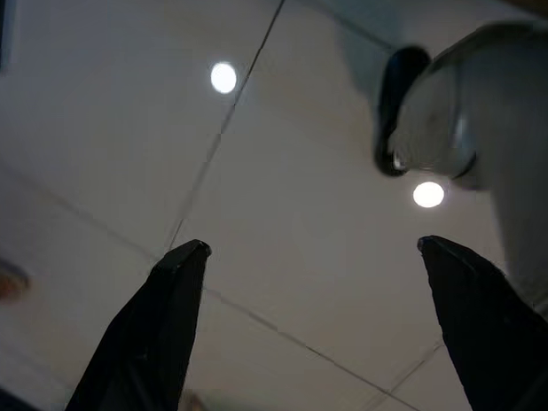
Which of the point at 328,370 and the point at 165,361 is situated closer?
the point at 165,361

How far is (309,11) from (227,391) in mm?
819

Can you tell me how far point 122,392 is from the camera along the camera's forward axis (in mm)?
65

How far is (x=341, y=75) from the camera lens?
0.554 m

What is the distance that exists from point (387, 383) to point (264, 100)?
24.53 inches

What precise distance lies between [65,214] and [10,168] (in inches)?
6.97

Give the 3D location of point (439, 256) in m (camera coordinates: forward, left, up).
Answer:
(0.099, -0.046, -0.014)

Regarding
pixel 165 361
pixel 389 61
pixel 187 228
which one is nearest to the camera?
pixel 165 361

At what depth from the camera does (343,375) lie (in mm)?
773

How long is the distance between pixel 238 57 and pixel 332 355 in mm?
610

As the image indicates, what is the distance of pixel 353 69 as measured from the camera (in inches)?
21.48

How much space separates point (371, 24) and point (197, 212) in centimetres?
43.8

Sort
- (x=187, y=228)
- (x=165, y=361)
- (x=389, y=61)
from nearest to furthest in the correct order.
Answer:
(x=165, y=361)
(x=389, y=61)
(x=187, y=228)

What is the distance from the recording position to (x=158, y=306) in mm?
76

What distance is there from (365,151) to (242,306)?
1.330 ft

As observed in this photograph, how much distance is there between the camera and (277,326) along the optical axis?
75.8cm

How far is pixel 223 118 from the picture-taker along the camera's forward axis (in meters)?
0.621

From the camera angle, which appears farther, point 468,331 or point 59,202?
point 59,202

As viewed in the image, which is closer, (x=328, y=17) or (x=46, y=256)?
(x=328, y=17)

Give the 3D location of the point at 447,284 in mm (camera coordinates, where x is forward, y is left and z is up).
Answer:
(94, -46, -21)

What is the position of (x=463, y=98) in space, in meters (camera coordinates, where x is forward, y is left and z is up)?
(0.186, -0.099, 0.056)

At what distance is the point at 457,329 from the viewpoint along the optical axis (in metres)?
0.088

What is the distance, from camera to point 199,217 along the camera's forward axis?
70.5 cm
